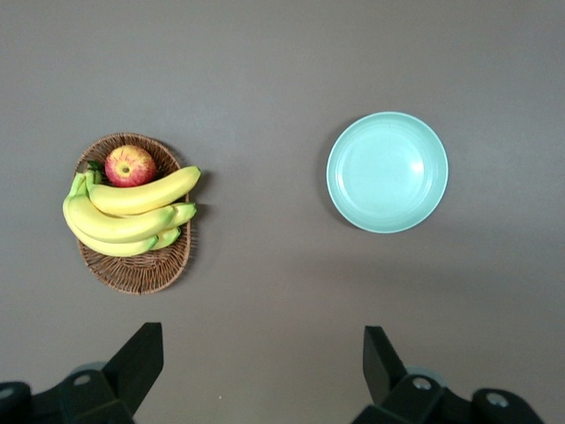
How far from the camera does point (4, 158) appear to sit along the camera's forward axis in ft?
2.022

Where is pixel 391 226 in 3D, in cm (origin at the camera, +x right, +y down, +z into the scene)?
(18.0, 1.8, 58.1)

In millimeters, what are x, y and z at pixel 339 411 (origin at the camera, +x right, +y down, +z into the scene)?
(104, 377, 655)

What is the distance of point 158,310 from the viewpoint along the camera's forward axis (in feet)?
2.115

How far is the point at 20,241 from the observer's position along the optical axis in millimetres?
638

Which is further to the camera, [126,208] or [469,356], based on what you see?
[469,356]

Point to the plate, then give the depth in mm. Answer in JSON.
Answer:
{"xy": [387, 172], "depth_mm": 582}

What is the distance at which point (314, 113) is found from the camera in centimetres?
58.0

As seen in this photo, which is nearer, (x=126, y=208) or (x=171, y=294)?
(x=126, y=208)

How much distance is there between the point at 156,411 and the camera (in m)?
0.677

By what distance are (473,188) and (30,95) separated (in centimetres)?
79.0

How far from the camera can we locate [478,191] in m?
0.584

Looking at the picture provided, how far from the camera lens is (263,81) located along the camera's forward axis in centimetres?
57.6

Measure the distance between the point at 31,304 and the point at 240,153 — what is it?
19.81 inches

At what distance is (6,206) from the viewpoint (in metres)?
0.629

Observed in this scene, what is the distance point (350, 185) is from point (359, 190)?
0.018 metres

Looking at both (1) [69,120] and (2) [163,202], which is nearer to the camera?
(2) [163,202]

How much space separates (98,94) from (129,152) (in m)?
0.150
